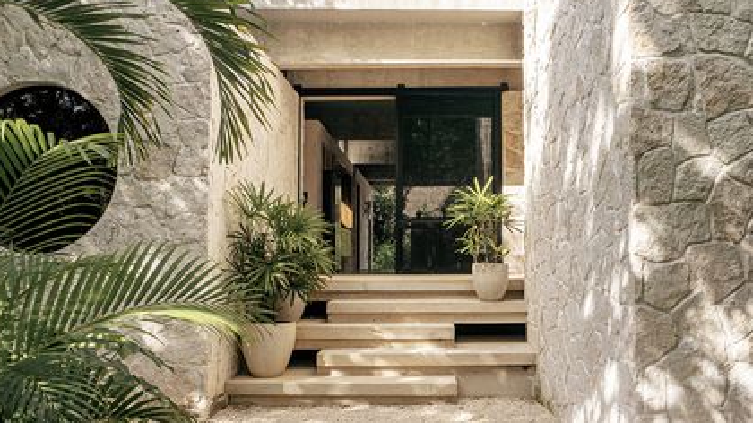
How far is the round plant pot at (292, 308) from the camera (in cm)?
544.1
